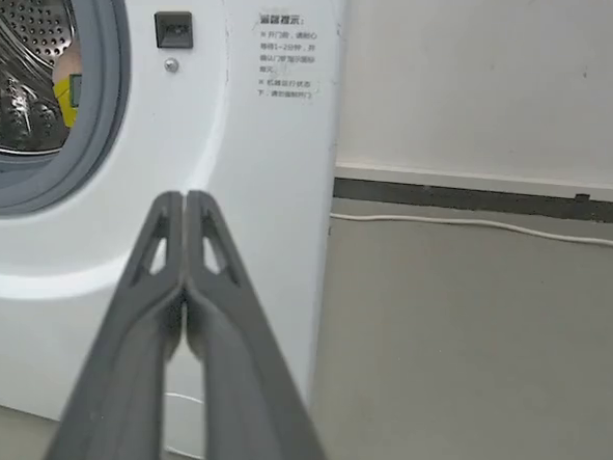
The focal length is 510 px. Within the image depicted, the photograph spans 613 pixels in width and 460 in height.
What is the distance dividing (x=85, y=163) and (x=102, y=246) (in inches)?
3.19

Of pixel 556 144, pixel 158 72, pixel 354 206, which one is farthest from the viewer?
pixel 354 206

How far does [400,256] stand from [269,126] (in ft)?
1.991

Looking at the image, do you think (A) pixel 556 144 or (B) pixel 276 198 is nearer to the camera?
(B) pixel 276 198

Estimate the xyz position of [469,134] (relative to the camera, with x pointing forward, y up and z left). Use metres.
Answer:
(0.878, 0.154, -0.250)

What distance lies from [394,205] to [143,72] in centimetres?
71.5

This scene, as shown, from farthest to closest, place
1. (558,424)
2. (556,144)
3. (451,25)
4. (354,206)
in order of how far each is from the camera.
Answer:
(354,206) > (556,144) > (451,25) > (558,424)

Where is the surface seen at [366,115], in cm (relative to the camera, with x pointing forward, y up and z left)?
(87.6, 19.0, -9.7)

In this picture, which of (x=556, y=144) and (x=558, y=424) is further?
(x=556, y=144)

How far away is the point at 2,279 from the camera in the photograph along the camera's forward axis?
0.434 metres

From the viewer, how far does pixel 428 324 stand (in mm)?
768

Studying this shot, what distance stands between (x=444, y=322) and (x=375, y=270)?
0.124m

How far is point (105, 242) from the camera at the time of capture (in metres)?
0.394

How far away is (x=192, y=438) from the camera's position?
525 mm

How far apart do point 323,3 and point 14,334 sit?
0.425 m

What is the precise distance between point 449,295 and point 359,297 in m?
0.126

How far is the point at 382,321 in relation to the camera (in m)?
0.769

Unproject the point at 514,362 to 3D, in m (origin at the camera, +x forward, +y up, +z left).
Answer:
(0.729, -0.162, -0.250)

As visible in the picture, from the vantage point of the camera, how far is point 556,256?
0.882m

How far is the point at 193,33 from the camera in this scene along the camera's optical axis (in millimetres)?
282

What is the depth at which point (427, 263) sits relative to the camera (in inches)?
33.91

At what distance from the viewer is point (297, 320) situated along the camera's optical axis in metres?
0.391

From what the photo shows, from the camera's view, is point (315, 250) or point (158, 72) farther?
point (315, 250)
